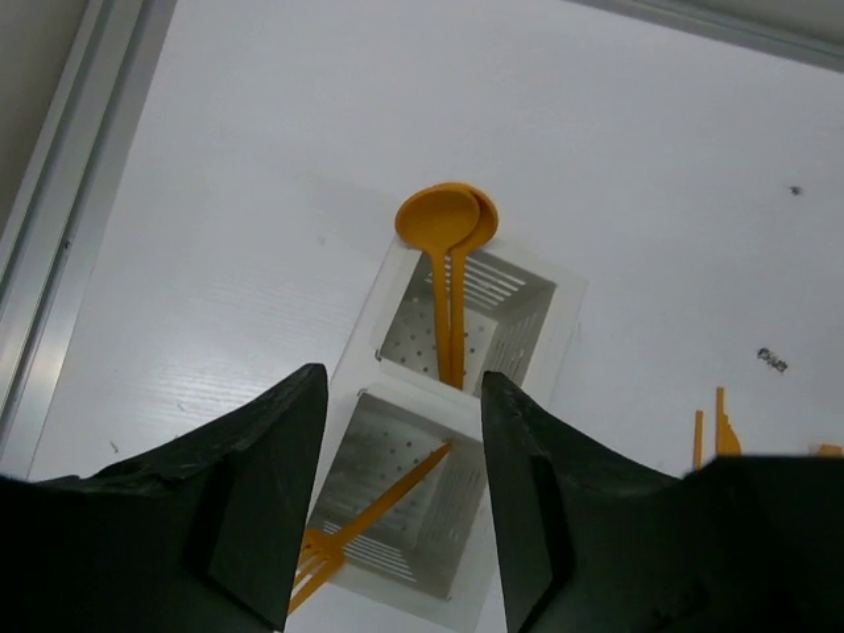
Question: I need to line up with the spoon at column 438, row 216. How far sideways? In m, please.
Answer: 0.013 to the right

Question: In the direction the gripper is pointing, how far off is the spoon at column 438, row 216? In m, please. Leave out the unit.
Answer: 0.117

